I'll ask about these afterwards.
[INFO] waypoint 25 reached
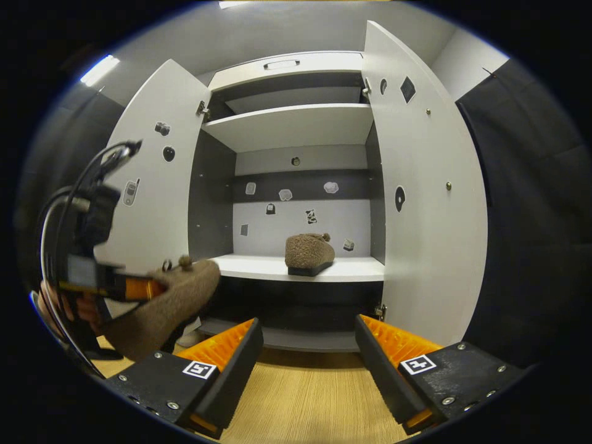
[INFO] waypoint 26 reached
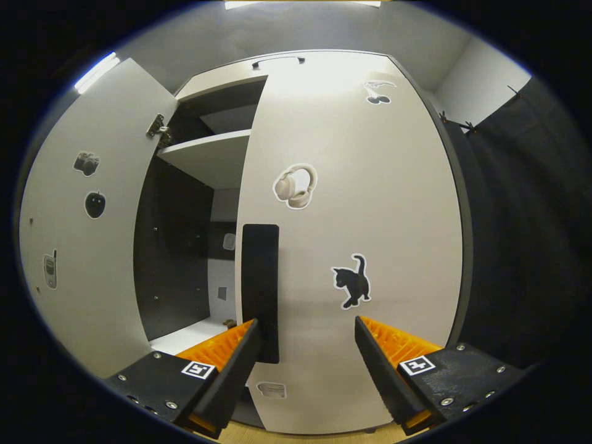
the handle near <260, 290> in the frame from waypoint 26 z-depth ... 157 millimeters.
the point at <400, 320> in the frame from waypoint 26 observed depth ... 155 millimeters.
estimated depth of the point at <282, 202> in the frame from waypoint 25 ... 725 millimeters.
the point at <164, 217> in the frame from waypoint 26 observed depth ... 358 millimeters.
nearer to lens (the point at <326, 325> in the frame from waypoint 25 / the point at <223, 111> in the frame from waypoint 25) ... The point at <326, 325> in the frame from waypoint 25.
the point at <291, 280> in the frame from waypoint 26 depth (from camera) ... 179 millimeters.
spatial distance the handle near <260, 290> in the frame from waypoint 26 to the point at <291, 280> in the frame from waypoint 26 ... 34 millimeters.
